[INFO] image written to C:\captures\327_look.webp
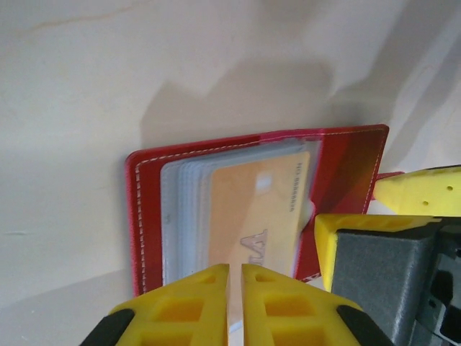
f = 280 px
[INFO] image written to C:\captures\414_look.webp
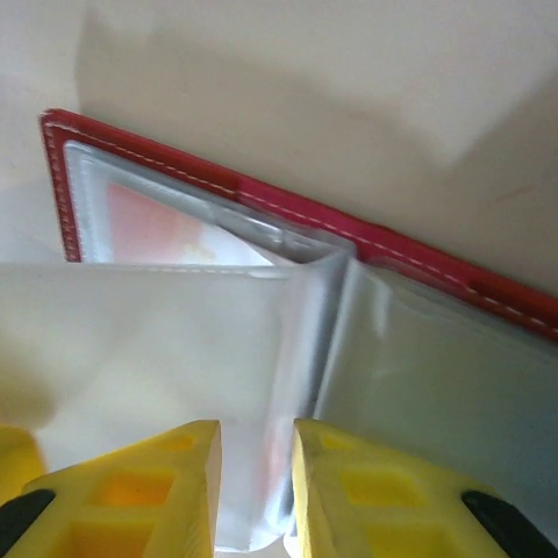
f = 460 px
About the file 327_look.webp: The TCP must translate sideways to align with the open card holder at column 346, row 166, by 7 cm right.
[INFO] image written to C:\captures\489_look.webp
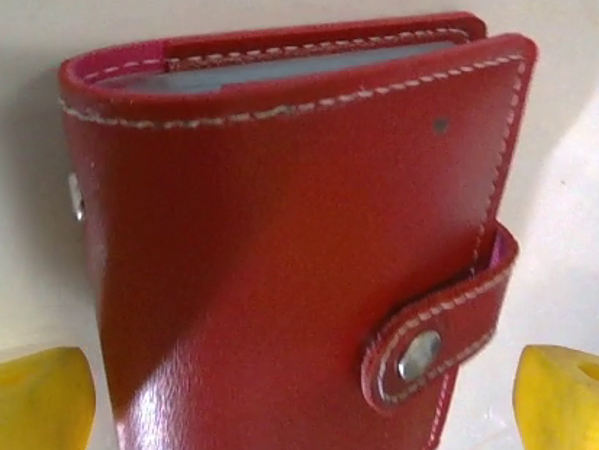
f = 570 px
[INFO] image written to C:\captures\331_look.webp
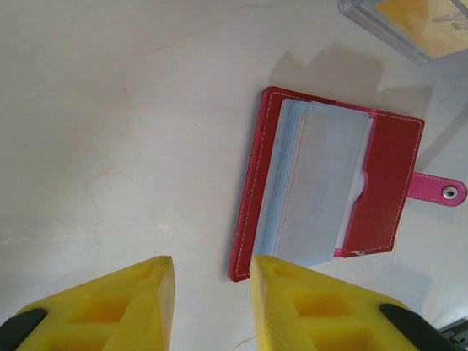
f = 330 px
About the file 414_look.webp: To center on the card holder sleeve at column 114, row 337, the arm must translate left.
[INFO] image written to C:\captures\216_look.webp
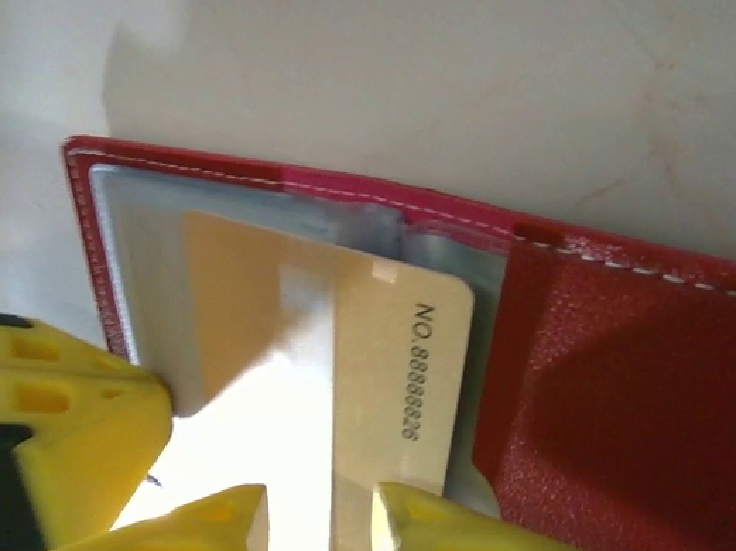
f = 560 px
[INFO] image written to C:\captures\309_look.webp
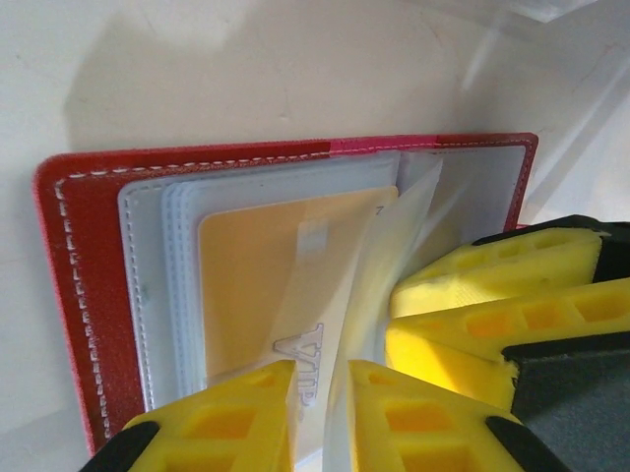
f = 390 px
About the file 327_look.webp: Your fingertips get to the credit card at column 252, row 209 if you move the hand 1 cm right, 1 cm up and 3 cm forward.
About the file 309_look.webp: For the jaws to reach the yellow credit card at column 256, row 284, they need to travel 1 cm left, 3 cm up and 0 cm forward.
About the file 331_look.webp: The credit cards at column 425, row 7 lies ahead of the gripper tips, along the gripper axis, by 14 cm.
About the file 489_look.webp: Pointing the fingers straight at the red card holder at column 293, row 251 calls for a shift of 0 cm left and 3 cm up.
